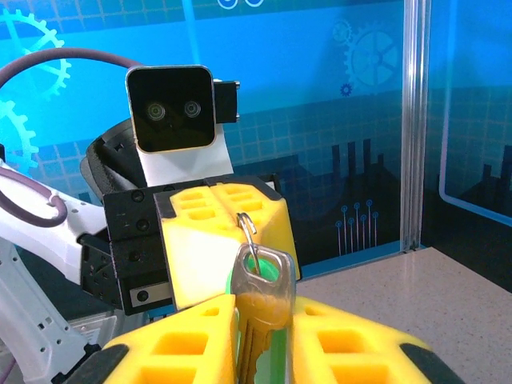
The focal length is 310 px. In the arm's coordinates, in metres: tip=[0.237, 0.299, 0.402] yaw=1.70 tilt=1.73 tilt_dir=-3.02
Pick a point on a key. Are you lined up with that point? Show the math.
Key: at (262, 276)
Spot straight below the gripper: (261, 311)
Gap right in the picture ≈ 0.001 m
Gap up in the picture ≈ -0.005 m (measured parallel to the ground, though from here the point appears above the landing spot)
Picture right, in the arm's axes = (cos(yaw), sin(yaw)) = (cos(1.70), sin(1.70)) = (-0.129, 0.992)
Picture up, in the arm's axes = (-sin(yaw), cos(yaw)) = (-0.992, -0.129)
Move = gap right * picture right + gap up * picture up = 0.001 * (-0.129, 0.992) + (-0.005) * (-0.992, -0.129) = (0.005, 0.002) m
New position = tip + move = (0.237, 0.299) + (0.005, 0.002) = (0.242, 0.301) m
Length of the move = sqrt(0.005^2 + 0.002^2) = 0.005 m
Lined up (within 0.02 m)? 0.005 < 0.02, so yes
